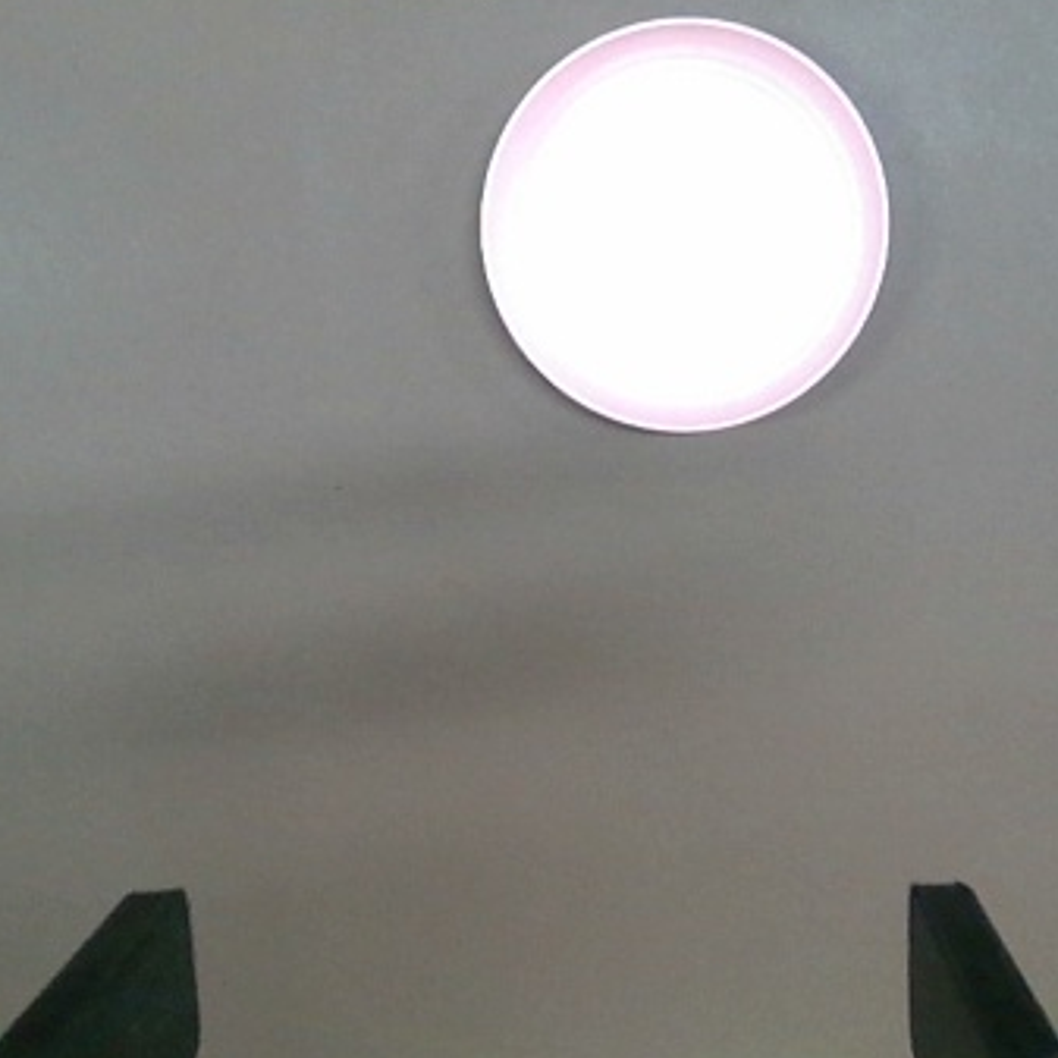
Judging by the image, how wide do you think the pink plate is? 19.8 centimeters
What depth does the camera see the pink plate at? 59.9 centimeters
